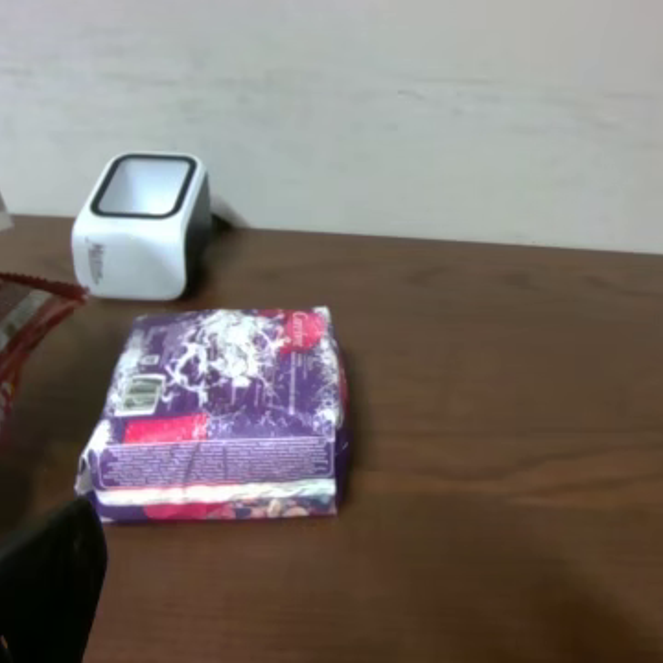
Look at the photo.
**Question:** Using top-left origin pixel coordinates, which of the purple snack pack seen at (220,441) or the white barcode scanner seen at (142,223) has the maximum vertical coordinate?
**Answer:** The purple snack pack.

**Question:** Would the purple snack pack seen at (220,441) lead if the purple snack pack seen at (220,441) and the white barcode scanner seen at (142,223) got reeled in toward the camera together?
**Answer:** Yes.

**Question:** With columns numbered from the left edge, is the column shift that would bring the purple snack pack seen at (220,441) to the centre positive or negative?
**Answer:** Positive.

